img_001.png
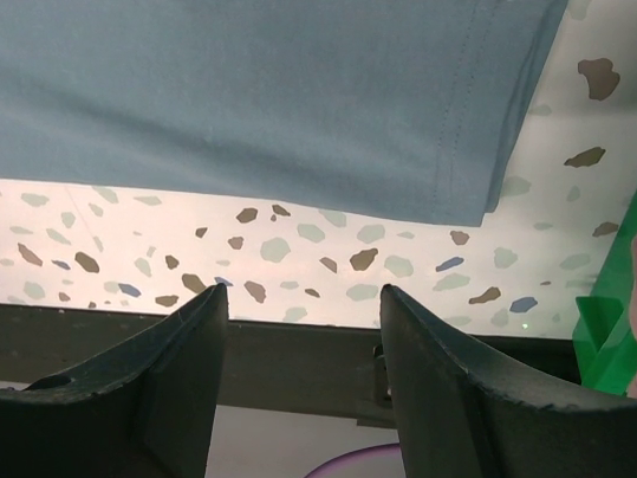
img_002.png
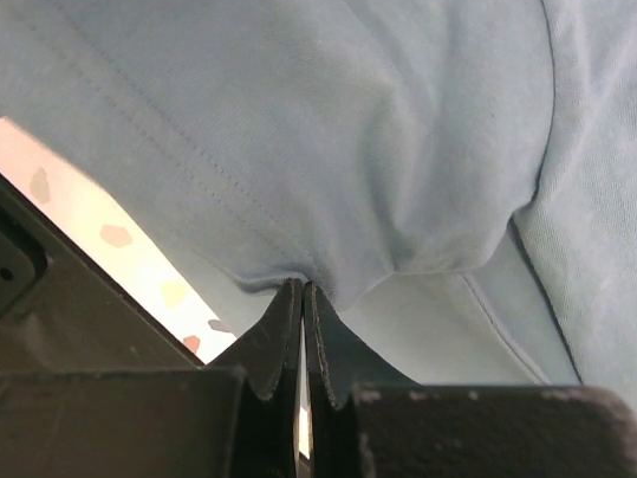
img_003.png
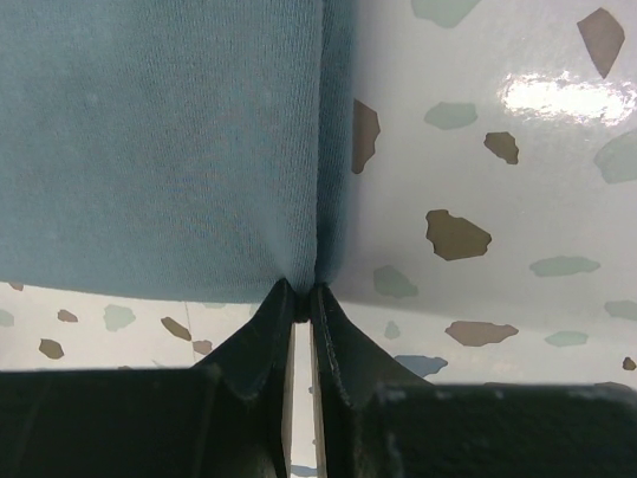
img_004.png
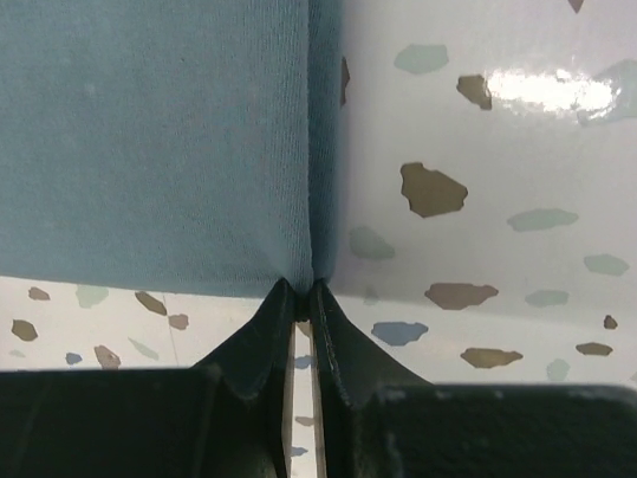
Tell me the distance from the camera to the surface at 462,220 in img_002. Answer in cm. The camera is 15 cm from the surface at 462,220 in img_002.
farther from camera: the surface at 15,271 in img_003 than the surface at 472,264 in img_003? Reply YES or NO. YES.
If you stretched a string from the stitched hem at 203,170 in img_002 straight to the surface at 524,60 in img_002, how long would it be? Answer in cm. Around 11 cm.
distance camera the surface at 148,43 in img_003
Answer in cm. Maybe 11 cm.
